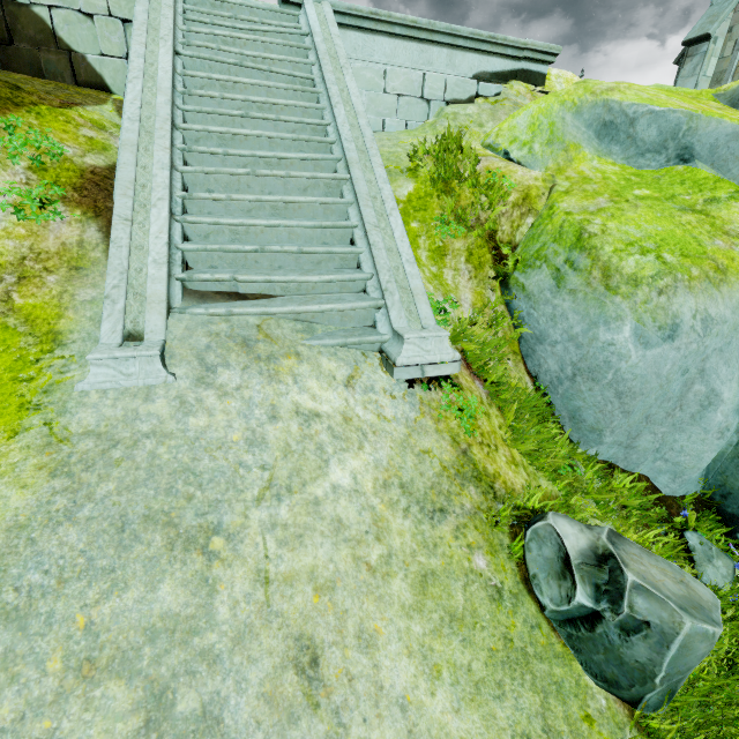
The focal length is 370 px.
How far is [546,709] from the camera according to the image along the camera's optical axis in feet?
8.22

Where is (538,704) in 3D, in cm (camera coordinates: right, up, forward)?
(115, -227, 250)

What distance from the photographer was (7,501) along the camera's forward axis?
214 centimetres

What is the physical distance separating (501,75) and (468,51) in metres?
0.96

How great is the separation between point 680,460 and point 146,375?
20.6ft

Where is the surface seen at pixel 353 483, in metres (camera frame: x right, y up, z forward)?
(-0.12, -0.89, 2.90)

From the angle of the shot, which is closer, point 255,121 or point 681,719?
point 681,719

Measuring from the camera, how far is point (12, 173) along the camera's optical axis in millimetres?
3559

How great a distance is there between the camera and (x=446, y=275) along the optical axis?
17.7ft

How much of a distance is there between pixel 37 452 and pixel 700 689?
5.26m

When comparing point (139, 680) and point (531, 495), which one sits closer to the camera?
point (139, 680)

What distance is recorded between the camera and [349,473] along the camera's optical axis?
9.63 ft

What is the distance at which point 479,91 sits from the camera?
25.8 ft

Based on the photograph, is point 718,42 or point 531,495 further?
point 718,42

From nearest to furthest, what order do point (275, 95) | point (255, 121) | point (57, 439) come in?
point (57, 439), point (255, 121), point (275, 95)

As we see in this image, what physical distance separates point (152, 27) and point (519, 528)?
25.9 feet

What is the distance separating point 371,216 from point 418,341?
5.94 feet

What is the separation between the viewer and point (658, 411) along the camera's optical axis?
4.69m

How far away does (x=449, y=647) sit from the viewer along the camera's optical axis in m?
2.48

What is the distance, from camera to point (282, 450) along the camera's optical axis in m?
2.83

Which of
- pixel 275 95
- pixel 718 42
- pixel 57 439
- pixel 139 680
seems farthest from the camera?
pixel 718 42

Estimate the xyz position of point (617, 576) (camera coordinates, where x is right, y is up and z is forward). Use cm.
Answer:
(176, -148, 263)

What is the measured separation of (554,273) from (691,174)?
3.17m
